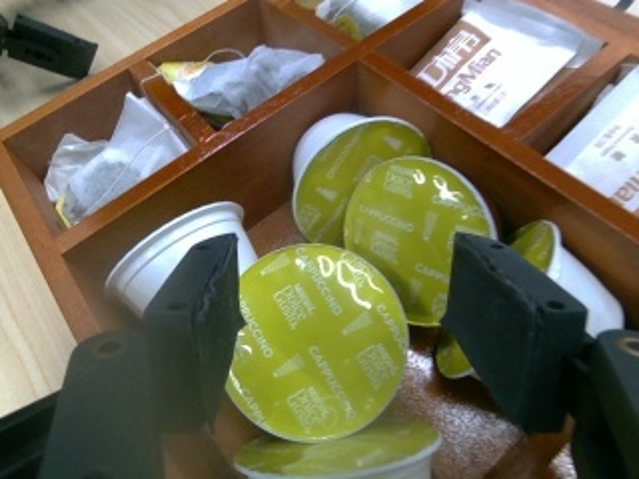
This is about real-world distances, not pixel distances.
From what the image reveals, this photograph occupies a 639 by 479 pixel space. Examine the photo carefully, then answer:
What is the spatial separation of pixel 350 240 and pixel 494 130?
5.7 cm

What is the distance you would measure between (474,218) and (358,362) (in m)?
0.051

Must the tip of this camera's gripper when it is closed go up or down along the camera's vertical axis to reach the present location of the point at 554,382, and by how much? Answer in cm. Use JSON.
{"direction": "down", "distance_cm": 1.7}

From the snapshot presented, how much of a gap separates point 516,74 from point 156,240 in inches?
5.51

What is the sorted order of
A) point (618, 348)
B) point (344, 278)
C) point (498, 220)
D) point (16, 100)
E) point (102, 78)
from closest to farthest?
point (618, 348) → point (344, 278) → point (498, 220) → point (102, 78) → point (16, 100)

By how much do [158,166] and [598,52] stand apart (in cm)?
15.5

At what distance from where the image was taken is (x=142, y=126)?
0.161m

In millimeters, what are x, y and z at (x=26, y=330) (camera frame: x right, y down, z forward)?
(-120, 37, 173)

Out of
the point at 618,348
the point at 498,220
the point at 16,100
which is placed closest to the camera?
the point at 618,348

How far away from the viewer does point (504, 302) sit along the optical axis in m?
0.077

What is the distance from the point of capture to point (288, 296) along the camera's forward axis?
0.121 m

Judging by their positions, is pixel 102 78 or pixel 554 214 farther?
pixel 102 78

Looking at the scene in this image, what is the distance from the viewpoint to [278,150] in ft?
0.532

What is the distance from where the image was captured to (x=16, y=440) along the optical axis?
0.060 metres

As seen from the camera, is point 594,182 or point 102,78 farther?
point 102,78

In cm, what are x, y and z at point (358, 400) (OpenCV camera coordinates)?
(1.0, 4.3, 11.7)

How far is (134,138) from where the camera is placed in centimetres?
16.4

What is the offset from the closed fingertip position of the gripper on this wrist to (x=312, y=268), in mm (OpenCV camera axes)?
(-8, 2, 10)

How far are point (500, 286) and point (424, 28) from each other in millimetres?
131

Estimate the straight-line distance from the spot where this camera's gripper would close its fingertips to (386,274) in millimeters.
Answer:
34

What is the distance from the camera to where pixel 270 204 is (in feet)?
0.596

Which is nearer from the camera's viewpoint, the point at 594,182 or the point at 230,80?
the point at 594,182

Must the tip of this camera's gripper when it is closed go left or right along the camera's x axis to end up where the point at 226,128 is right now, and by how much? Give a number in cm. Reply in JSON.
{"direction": "left", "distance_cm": 3.7}

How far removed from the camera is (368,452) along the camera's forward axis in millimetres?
102

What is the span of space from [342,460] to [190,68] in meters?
0.156

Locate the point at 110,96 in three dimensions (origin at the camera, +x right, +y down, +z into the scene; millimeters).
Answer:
(-85, -58, 173)

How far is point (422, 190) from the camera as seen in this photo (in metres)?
0.130
